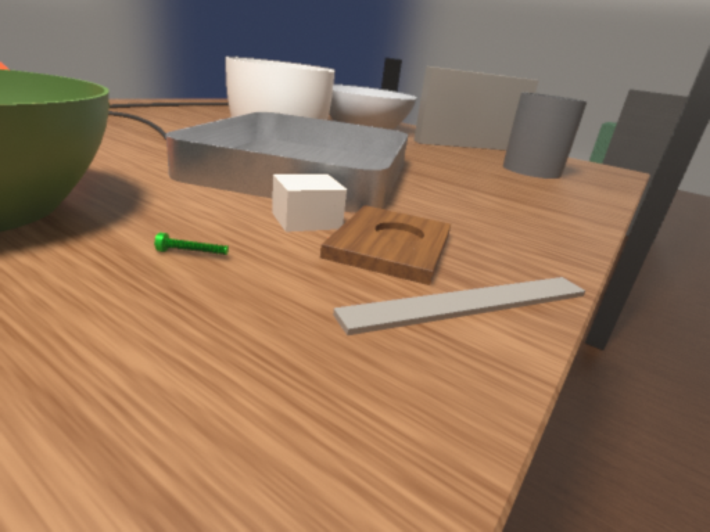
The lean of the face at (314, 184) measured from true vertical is 88°.
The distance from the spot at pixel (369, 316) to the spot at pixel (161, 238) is 129 mm.
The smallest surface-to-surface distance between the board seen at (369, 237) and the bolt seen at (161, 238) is 55 mm.
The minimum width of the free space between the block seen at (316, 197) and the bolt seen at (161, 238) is 55 mm.
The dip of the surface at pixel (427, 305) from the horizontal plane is 0°.
